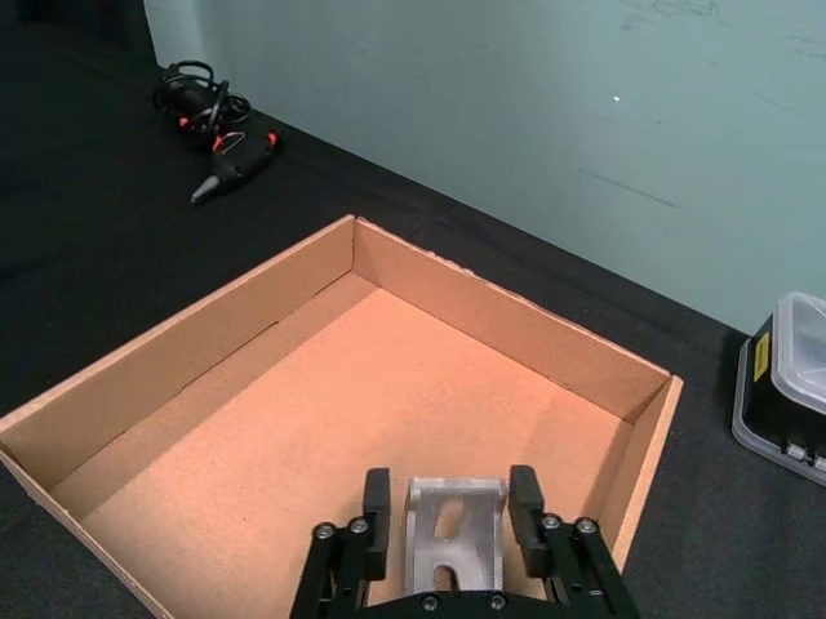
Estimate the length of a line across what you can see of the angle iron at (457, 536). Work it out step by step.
Physical size ≈ 3.5 cm
Opposite edges: (406, 536), (502, 537)
Apparent size = sqrt((502 - 406)^2 + (537 - 536)^2) = 96 px
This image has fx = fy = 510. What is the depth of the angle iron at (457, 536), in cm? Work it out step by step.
Depth = focal length * physical size / apparent size = 510 * 3.5 / 96 = 18.6 cm
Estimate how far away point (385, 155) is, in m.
0.787
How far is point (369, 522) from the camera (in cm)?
13.8
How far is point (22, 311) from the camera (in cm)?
26.5
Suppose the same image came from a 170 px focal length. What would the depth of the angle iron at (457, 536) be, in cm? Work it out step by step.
Depth = focal length * physical size / apparent size = 170 * 3.5 / 96 = 6.2 cm
